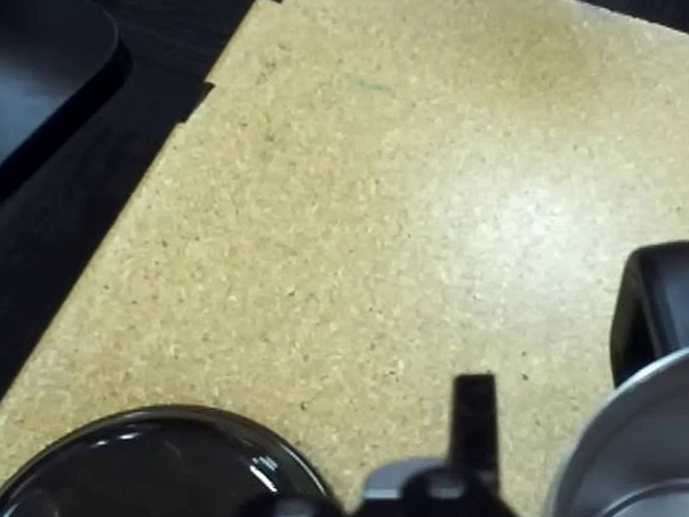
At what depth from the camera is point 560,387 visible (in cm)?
29.1

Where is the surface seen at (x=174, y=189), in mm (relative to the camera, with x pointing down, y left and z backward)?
(-23, 58, -349)

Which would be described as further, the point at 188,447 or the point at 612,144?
the point at 612,144

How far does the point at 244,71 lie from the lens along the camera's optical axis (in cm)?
36.5

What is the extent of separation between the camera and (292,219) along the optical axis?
0.33 m

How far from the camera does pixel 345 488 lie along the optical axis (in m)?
0.29

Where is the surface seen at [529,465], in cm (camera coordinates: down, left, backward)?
(6.3, -5.6, -28.3)

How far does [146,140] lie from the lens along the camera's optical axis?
1349mm

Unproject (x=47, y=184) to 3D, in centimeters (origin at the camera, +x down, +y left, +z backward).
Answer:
(-9.5, 38.3, -134.9)

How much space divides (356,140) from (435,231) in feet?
0.15

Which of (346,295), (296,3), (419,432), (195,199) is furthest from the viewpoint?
(296,3)

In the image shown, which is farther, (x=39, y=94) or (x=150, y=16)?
(x=150, y=16)

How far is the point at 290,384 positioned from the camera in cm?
30.8

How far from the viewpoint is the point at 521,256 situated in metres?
0.31

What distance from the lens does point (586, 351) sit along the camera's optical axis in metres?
0.29

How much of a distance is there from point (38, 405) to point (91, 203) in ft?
3.39

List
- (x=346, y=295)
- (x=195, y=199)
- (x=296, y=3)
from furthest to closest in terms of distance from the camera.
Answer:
(x=296, y=3)
(x=195, y=199)
(x=346, y=295)

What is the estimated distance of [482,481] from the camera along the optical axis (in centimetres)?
12.3

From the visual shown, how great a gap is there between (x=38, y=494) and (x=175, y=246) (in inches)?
3.56

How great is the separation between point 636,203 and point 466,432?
0.20 m

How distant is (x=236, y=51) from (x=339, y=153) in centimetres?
6.1

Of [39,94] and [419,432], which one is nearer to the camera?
[419,432]

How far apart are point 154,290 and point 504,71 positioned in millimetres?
143
